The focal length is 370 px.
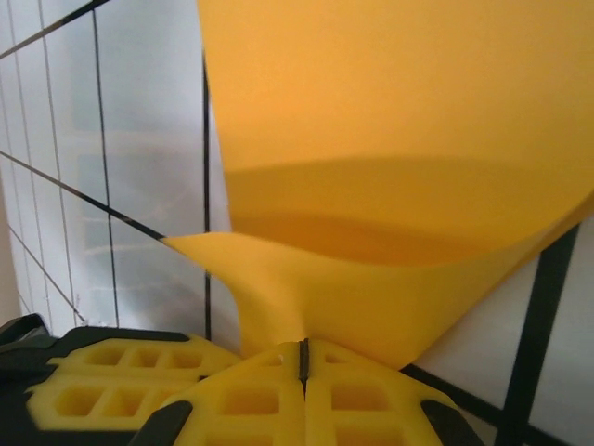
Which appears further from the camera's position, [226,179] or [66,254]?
[66,254]

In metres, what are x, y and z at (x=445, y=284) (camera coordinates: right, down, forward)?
(0.027, 0.010, 0.066)

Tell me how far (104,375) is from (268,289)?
52 mm

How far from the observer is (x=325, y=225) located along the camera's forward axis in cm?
8.7

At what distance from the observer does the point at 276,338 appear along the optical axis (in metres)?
0.105

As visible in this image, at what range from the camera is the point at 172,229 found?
148 millimetres

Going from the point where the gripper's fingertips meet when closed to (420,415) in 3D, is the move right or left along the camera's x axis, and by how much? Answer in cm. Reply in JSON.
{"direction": "right", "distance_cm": 1.8}

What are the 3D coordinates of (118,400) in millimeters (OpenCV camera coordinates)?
(-47, 45, 95)

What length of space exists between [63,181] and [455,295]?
0.277 meters

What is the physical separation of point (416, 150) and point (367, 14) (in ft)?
0.096

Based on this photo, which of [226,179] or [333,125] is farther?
[226,179]

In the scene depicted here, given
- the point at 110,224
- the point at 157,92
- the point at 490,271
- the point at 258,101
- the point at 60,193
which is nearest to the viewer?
the point at 490,271

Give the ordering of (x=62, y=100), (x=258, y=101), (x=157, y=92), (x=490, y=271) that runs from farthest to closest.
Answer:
(x=62, y=100)
(x=157, y=92)
(x=258, y=101)
(x=490, y=271)

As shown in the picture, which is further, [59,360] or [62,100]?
[62,100]

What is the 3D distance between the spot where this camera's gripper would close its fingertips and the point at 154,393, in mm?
41

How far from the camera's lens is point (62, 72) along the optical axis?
22.2 cm

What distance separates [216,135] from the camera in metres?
0.116

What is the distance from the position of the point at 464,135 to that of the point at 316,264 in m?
0.041

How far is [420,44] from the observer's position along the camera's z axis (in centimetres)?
6.5

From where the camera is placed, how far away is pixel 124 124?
0.166m

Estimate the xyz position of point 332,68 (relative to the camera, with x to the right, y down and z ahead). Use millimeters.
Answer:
(8, -34, 79)

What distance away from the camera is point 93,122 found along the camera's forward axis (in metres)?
0.196

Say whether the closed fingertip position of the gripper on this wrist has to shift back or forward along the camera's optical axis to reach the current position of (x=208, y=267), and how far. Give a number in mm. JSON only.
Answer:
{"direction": "forward", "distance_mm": 27}

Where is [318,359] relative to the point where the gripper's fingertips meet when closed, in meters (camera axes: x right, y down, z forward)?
(0.003, -0.006, -0.014)

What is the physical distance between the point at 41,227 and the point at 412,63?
377mm

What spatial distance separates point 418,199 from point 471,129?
1.5 centimetres

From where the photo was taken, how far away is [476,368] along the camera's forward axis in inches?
2.66
